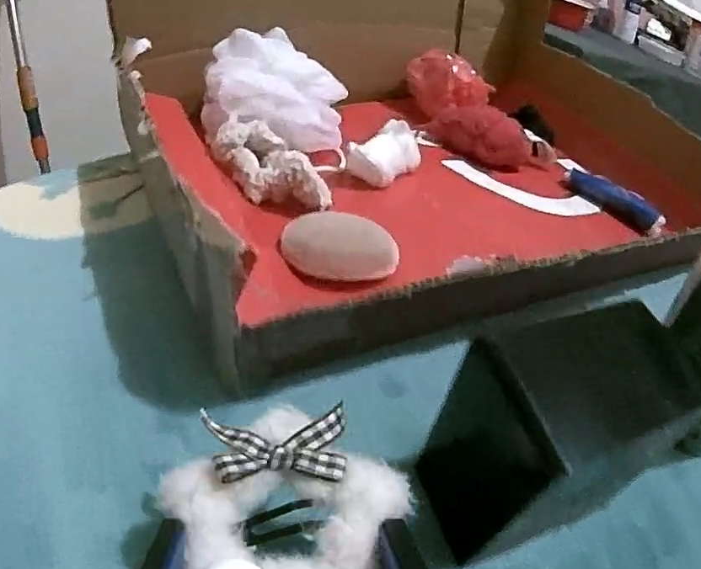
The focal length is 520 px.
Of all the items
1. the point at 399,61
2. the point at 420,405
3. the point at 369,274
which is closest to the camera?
the point at 420,405

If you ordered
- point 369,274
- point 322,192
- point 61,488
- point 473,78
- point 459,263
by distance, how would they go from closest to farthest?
1. point 61,488
2. point 369,274
3. point 459,263
4. point 322,192
5. point 473,78

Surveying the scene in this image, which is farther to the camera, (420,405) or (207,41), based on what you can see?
(207,41)

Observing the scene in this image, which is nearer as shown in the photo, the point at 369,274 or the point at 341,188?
the point at 369,274

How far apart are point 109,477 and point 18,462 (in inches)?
1.47

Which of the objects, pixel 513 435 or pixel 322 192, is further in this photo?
pixel 322 192

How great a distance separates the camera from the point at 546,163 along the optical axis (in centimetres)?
37.5

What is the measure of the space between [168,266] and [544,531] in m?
0.20

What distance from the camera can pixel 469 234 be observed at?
270 millimetres

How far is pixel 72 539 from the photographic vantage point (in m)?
0.13

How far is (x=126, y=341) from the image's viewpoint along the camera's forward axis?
0.19 meters

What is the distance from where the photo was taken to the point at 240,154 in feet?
0.91

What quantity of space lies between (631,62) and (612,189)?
757 mm

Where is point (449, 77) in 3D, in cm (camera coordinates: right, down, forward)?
(7.8, -16.2, 37.3)

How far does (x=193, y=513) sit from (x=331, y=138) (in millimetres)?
263

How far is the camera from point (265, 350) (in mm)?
166

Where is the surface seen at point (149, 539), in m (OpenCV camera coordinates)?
(-0.059, 0.075, 0.131)

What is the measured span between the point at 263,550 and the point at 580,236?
0.857ft

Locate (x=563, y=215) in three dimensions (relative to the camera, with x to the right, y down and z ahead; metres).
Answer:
(0.134, -0.048, 0.309)

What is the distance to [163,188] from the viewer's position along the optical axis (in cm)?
19.1

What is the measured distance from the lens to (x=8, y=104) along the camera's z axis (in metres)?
0.98

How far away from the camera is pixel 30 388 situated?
6.70 inches

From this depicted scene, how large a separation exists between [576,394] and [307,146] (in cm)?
24.2
